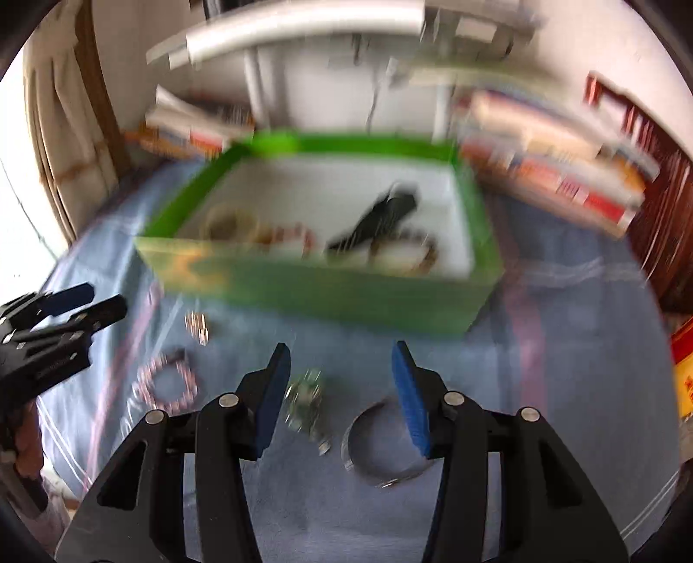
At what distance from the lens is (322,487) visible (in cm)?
13.0

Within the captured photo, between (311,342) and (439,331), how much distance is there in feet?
0.314

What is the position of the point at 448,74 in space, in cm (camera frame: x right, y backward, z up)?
(10.5, -19.0, 20.5)

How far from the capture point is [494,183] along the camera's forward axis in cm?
29.2

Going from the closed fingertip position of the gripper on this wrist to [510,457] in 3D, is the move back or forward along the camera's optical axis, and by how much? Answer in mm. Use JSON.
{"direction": "back", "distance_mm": 82}

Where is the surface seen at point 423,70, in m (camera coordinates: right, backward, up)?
(0.084, -0.202, 0.219)

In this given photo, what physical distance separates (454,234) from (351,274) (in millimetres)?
153

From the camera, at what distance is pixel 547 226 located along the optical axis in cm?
25.5

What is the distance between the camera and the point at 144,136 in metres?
0.389

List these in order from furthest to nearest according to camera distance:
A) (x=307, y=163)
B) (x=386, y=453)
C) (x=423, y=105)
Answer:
1. (x=423, y=105)
2. (x=307, y=163)
3. (x=386, y=453)

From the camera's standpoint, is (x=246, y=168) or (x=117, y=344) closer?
(x=117, y=344)

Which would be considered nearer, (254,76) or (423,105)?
(254,76)

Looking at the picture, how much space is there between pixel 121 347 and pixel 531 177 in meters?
0.514

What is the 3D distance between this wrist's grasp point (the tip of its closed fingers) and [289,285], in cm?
6.4

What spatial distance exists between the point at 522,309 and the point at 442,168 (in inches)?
7.23

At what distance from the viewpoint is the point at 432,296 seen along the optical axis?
151 millimetres

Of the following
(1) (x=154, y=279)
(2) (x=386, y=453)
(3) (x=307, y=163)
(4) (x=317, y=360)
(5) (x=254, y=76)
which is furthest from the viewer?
(5) (x=254, y=76)

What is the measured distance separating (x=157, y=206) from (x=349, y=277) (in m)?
0.378

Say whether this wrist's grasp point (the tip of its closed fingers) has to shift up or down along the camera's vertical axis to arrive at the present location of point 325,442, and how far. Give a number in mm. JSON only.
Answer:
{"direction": "down", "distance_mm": 68}

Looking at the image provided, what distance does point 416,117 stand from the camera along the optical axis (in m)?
0.447

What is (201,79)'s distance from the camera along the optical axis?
42.1 cm

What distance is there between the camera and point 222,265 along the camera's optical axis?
0.550 ft

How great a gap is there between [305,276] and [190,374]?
0.129 metres

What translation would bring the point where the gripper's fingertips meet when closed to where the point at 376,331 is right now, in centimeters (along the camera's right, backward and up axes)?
(2.5, -6.9, -0.1)

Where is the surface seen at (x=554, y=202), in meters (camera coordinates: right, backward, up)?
(0.291, -0.269, 0.109)

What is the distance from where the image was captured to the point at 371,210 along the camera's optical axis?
0.262 m

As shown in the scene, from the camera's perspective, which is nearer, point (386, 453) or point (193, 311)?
point (386, 453)
